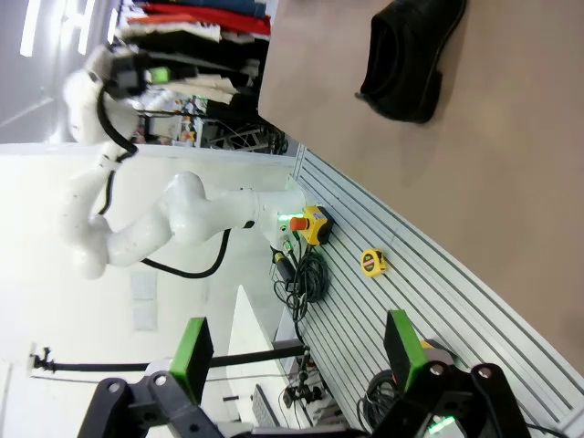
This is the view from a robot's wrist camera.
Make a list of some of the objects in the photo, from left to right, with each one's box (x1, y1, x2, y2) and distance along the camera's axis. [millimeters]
1. red garment: [129, 4, 271, 36], 1508 mm
2. coiled black cable: [274, 245, 329, 342], 926 mm
3. black leather shoe: [357, 0, 466, 123], 337 mm
4. coiled black cable: [357, 370, 398, 430], 611 mm
5. yellow tape measure: [360, 248, 389, 277], 685 mm

